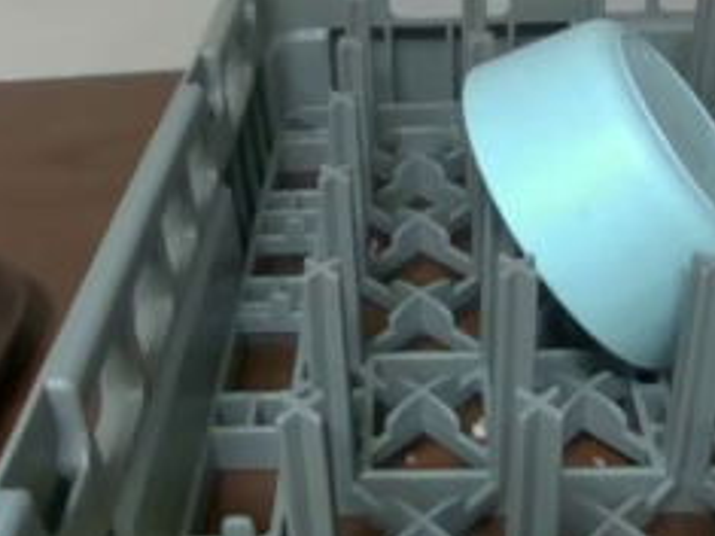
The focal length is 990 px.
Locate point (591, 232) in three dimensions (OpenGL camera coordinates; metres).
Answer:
(0.067, 0.010, -0.279)

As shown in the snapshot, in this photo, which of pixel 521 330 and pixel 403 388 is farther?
pixel 403 388

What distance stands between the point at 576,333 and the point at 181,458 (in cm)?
14.1

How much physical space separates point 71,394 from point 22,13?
0.42 metres

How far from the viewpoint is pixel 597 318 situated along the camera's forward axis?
0.28m

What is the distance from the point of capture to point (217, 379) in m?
0.34

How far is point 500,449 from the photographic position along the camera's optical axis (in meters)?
0.30

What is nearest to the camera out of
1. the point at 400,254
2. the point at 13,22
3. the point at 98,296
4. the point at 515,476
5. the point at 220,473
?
the point at 515,476

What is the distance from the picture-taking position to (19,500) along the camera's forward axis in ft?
0.64

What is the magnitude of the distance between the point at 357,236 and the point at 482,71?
8.8 cm

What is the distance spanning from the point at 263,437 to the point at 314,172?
0.18 meters

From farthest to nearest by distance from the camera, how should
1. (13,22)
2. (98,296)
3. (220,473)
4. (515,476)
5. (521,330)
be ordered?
(13,22) → (220,473) → (521,330) → (98,296) → (515,476)

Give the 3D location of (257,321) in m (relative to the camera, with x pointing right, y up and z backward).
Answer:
(-0.037, -0.019, -0.374)

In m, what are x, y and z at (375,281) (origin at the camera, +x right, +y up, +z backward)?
(0.007, -0.005, -0.382)

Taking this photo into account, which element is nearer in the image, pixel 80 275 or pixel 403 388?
pixel 403 388

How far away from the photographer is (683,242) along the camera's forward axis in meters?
0.28

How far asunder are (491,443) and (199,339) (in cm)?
9.9

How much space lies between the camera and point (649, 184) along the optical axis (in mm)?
275

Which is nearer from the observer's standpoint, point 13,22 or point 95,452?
point 95,452

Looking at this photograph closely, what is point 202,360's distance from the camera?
0.33 metres

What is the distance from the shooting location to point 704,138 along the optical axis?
319 millimetres

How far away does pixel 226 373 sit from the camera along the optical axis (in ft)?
1.15

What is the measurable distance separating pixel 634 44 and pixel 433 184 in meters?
0.14
